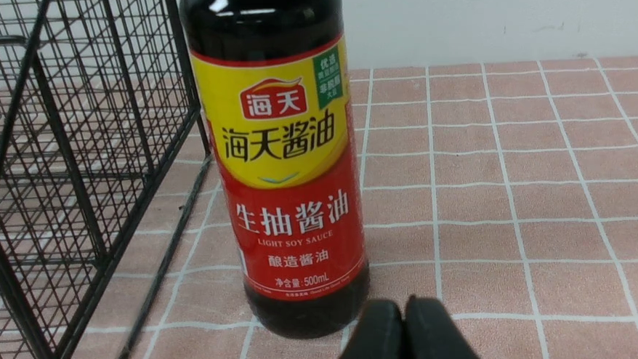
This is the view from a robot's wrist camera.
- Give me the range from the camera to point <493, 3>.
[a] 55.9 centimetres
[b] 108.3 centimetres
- [a]
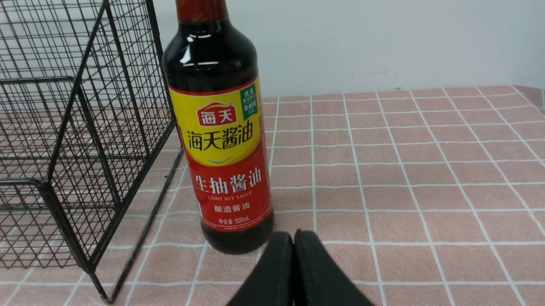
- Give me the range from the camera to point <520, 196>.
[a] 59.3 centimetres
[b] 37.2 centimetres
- [b]
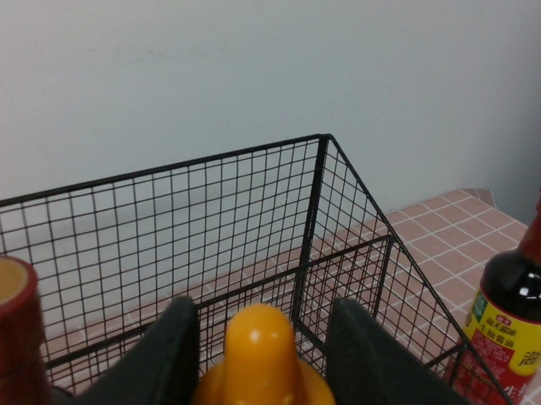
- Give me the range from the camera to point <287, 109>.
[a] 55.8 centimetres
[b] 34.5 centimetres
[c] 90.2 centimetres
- [a]
